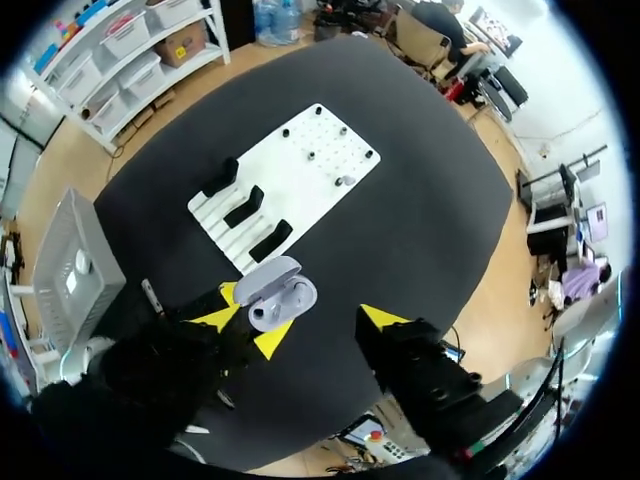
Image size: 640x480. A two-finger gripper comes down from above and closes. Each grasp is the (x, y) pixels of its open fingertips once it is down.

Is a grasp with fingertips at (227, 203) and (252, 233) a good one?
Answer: Yes

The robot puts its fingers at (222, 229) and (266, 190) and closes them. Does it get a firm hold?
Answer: Yes

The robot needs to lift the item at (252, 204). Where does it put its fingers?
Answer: [[236, 196], [259, 225]]

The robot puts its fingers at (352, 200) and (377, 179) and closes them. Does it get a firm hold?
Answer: No

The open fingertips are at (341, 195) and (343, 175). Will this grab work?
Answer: Yes

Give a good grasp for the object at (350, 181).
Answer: [[329, 195], [358, 175]]

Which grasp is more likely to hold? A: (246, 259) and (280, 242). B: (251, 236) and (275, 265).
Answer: B

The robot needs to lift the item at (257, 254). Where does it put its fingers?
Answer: [[261, 232], [281, 254]]

